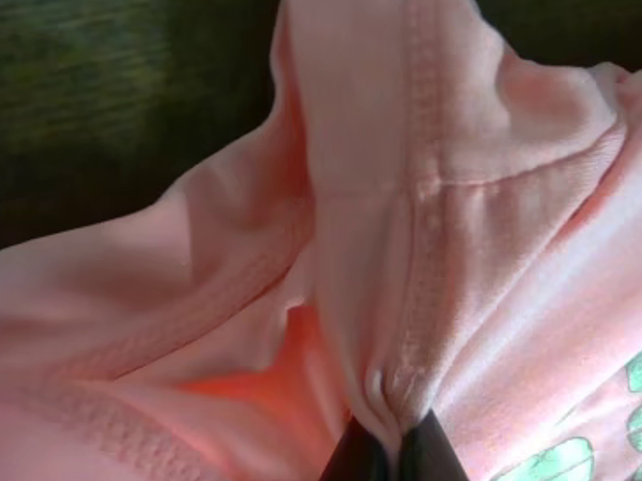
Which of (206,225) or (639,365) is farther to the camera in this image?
(639,365)

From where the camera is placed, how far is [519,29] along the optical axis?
0.336ft

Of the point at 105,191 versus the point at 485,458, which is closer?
the point at 105,191

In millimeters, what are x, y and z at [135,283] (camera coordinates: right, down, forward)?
(-30, 7, 100)

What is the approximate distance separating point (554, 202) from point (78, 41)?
8.0cm

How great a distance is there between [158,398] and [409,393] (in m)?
0.046

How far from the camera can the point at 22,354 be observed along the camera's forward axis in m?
0.099

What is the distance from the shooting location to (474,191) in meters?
0.095

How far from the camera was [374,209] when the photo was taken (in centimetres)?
9.5

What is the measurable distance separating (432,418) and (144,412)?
5.2 centimetres

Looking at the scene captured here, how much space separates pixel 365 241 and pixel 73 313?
0.049 m

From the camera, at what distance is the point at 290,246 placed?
10.2cm

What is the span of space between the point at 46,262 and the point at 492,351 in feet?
0.267

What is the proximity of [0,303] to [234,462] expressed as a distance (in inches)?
1.95

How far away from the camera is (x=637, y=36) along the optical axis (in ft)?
0.356

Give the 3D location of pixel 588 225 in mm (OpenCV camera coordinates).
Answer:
(52, -3, 107)

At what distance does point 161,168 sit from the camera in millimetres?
97

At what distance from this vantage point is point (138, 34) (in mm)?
89

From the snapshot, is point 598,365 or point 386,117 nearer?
point 386,117

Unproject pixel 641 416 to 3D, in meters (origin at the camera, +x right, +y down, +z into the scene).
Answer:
(0.083, 0.046, 0.140)

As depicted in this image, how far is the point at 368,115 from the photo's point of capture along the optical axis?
92 mm
